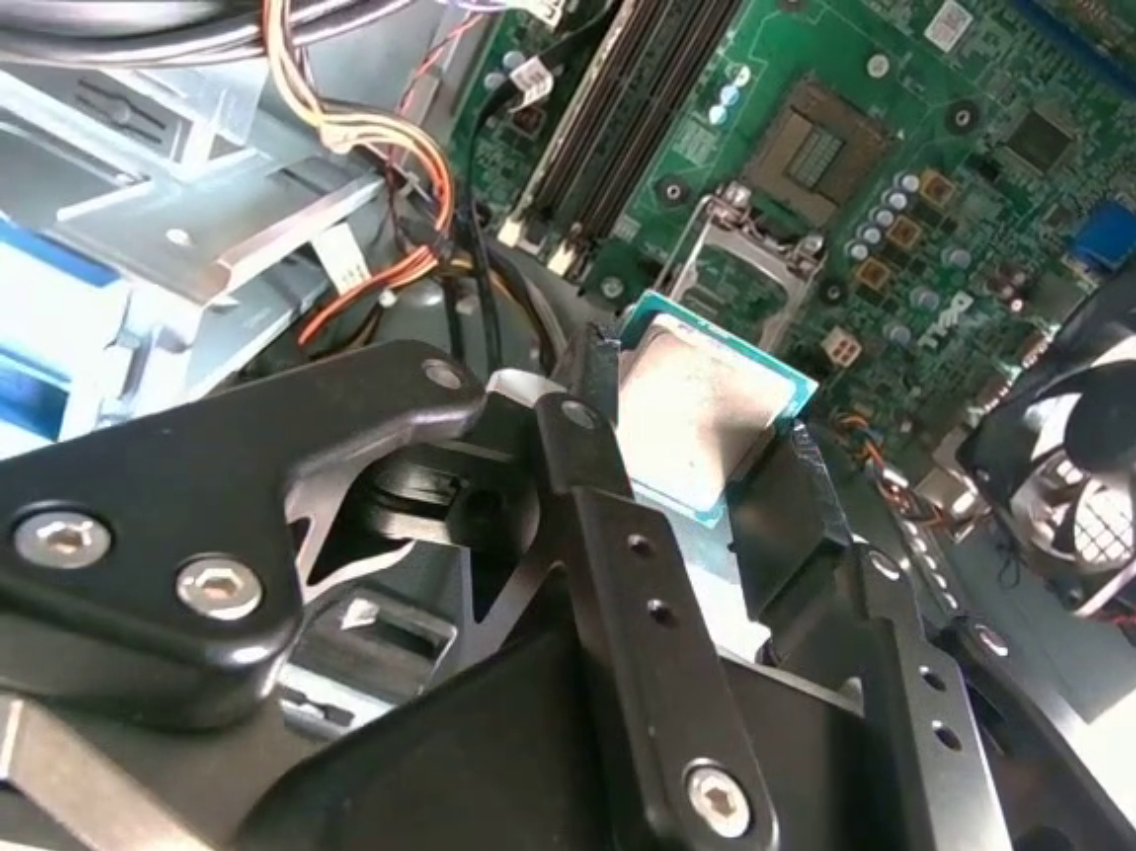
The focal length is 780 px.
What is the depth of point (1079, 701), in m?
0.217
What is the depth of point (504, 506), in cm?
11.0
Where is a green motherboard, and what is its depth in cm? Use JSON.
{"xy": [963, 166], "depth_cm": 28.7}
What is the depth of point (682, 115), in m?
0.279
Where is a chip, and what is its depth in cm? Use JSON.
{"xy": [822, 147], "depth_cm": 28.2}
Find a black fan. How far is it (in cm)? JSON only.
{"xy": [1117, 459], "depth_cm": 22.2}
